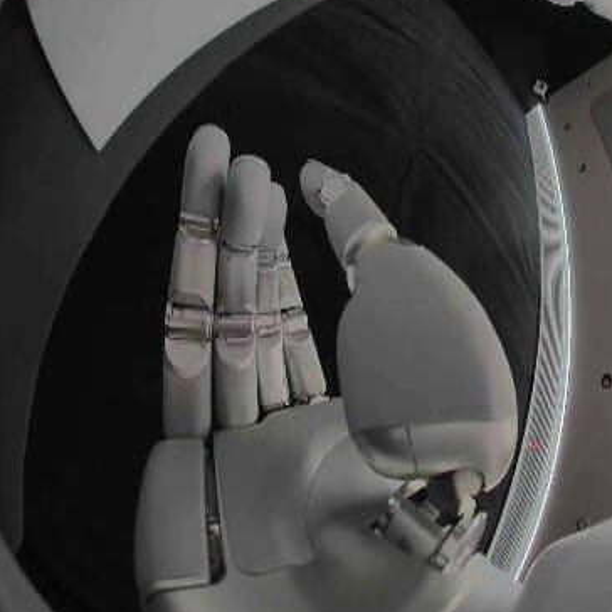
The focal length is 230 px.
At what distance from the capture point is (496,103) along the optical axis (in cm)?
106.1

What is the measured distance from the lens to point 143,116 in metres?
0.142

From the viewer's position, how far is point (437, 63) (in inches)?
33.23

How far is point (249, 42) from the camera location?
19.9 cm

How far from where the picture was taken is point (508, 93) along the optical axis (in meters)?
1.194

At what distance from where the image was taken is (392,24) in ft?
2.460

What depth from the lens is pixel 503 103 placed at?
111.3cm

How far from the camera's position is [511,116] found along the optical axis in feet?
3.735
